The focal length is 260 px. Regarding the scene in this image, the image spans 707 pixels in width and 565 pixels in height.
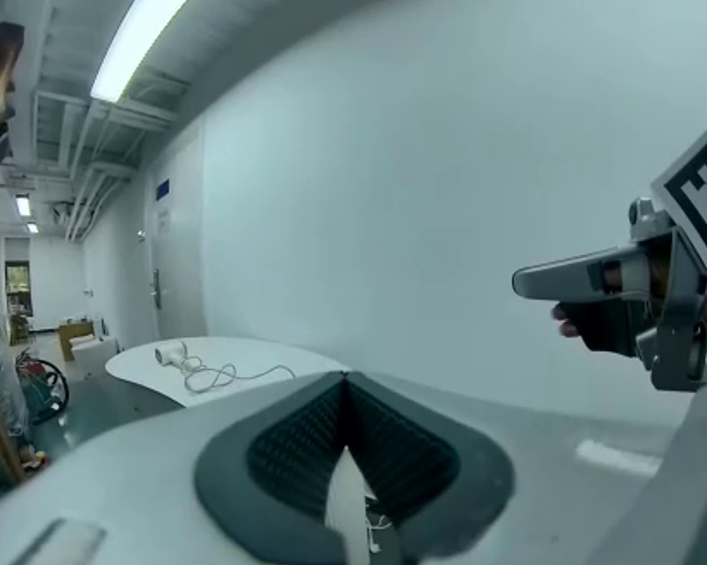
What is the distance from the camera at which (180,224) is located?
1.492m

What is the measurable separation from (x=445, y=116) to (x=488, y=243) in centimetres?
40.5

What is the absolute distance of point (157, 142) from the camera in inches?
65.31

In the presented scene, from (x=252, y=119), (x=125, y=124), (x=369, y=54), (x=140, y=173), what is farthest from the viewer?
(x=140, y=173)

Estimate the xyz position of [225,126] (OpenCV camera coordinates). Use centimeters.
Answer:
(-70.7, -84.0, 117.5)

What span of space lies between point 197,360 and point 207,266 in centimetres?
63.6

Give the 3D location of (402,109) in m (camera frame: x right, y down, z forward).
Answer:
(0.166, -0.556, 0.726)

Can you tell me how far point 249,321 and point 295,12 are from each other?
1.569 m

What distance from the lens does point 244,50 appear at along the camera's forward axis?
1.059 meters

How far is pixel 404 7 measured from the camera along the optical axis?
0.641 meters

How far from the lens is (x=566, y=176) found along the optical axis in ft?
1.788

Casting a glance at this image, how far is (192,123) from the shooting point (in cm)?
135.5

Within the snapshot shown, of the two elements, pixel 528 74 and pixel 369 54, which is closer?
pixel 528 74

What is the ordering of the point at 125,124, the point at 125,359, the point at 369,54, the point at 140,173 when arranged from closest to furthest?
1. the point at 369,54
2. the point at 125,359
3. the point at 125,124
4. the point at 140,173

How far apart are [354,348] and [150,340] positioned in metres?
2.135

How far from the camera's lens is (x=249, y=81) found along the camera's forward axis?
1056 mm

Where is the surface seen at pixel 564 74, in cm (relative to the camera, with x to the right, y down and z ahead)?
(60.9, -55.6, 47.8)

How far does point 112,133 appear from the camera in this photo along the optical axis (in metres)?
1.468

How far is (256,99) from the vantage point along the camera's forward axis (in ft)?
3.409

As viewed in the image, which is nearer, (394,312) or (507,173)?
(507,173)

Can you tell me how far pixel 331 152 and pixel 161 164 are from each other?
5.521 feet

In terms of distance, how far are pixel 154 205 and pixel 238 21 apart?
1.519 meters

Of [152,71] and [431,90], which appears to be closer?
[431,90]
